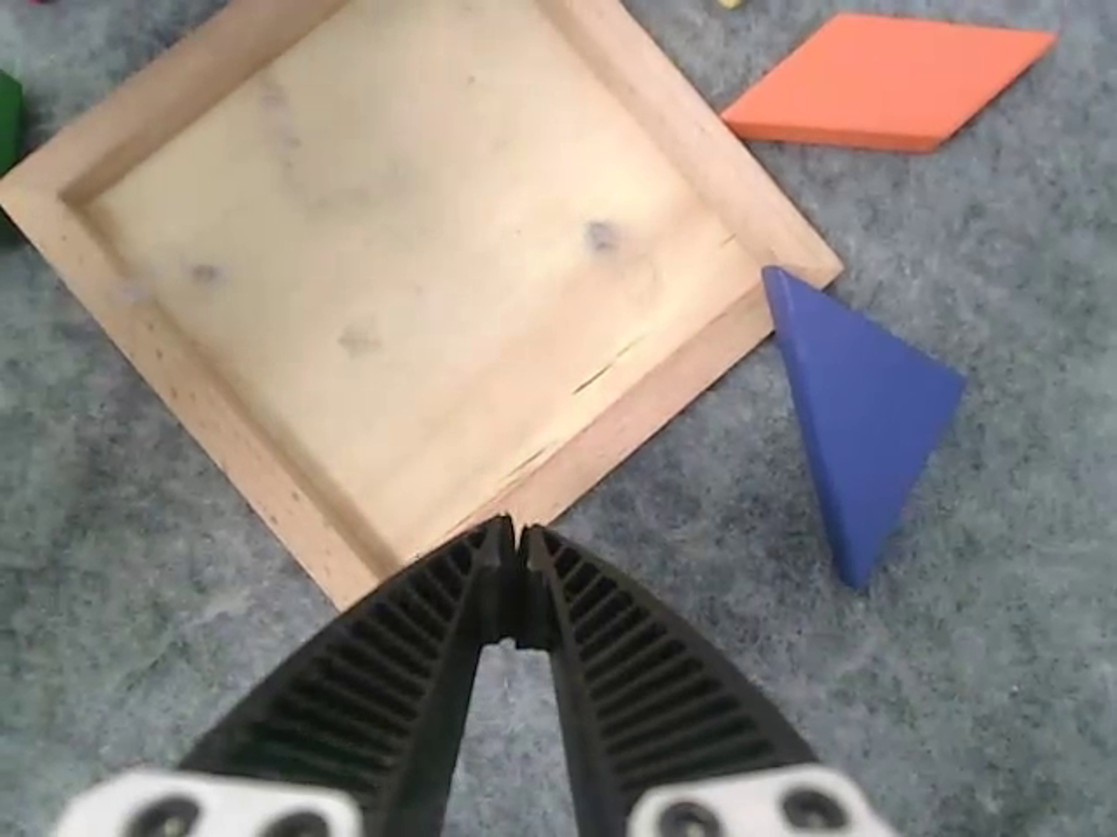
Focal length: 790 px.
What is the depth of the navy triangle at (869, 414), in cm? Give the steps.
Actual size ~ 3.3 cm
Opposite edges: (802, 432), (960, 391)
Size in pixels = sqrt((960 - 802)**2 + (432 - 391)**2) = 163 px
Distance = focal length * actual size / size in pixels = 790 * 3.3 / 163 = 16.0 cm
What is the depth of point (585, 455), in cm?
16.6
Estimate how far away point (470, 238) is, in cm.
16.7
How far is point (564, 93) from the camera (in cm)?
17.3
